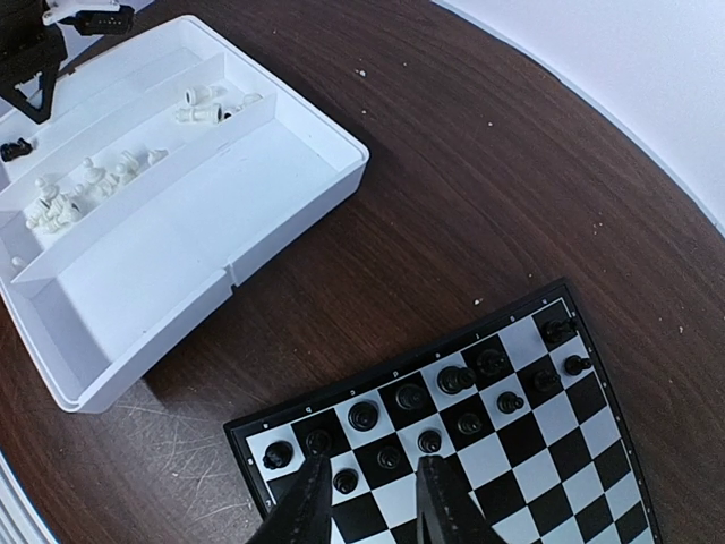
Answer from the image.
Quick one: depth of the surface at (412,53)?
37.2 centimetres

Which is the closer of the two, the surface at (496,422) or the surface at (255,94)?
The surface at (496,422)

I need to know which of the surface at (543,100) and the surface at (322,227) is farther from the camera.
The surface at (543,100)

Measure the straight-line distance from the surface at (543,100) to the surface at (255,94).
29.8 centimetres

I want to know how far the surface at (272,15) is from the camera.
38.9 centimetres

If I'm looking through this camera, how far away is the surface at (135,150)?
28.6 centimetres

Any idea how far the surface at (496,422) is from the surface at (272,15)?
48.7 centimetres

how far the surface at (412,53) from the surface at (135,150)
29.8 centimetres

